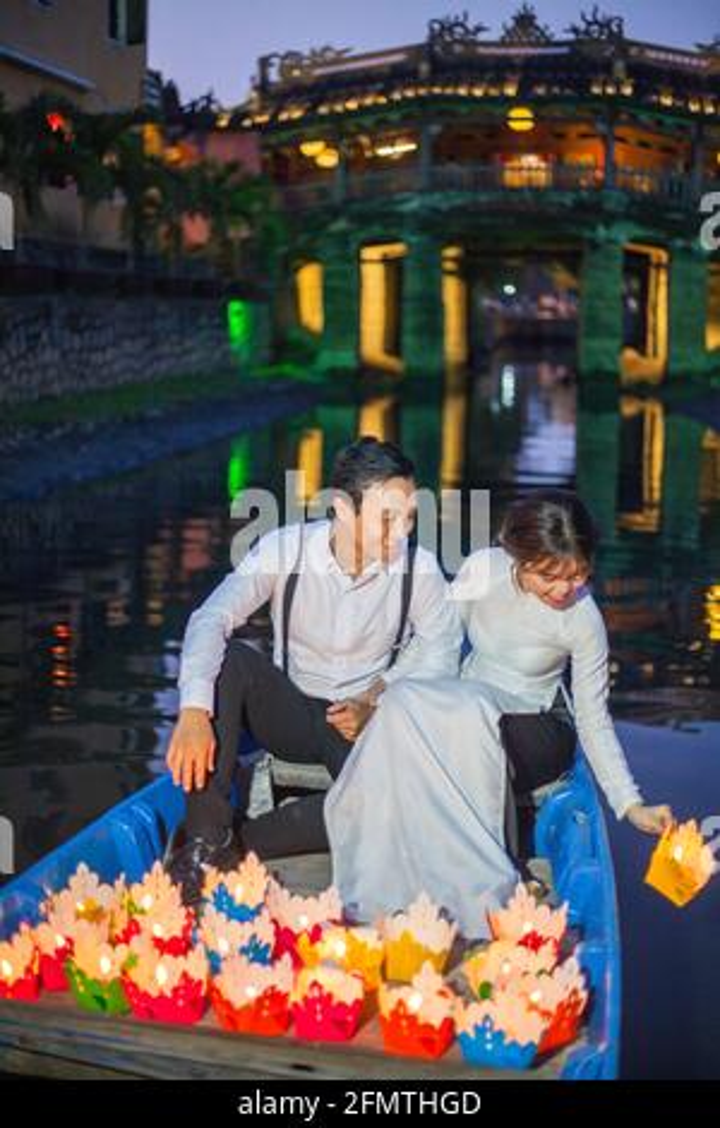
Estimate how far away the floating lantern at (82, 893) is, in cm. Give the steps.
Endpoints: (43, 900), (122, 900)
Actual size: about 21.8 cm
Size in the image = 122 - 43 = 79 px
Focal length: about 1410 px
Distance = focal length * actual size / size in the image = 1410 * 21.8 / 79 = 389.1 cm
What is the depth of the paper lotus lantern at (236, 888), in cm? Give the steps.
Endpoints: (202, 888), (269, 888)
Actual size: about 19.6 cm
Size in the image = 269 - 202 = 67 px
Distance = focal length * actual size / size in the image = 1410 * 19.6 / 67 = 412.5 cm
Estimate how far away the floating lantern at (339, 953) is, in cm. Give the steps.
Endpoints: (296, 942), (382, 973)
Actual size: about 24.3 cm
Size in the image = sqrt((382 - 296)^2 + (973 - 942)^2) = 91 px
Distance = focal length * actual size / size in the image = 1410 * 24.3 / 91 = 376.5 cm
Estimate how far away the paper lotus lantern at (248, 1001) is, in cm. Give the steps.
Endpoints: (210, 993), (293, 993)
Actual size: about 20.1 cm
Size in the image = 293 - 210 = 83 px
Distance = focal length * actual size / size in the image = 1410 * 20.1 / 83 = 341.5 cm
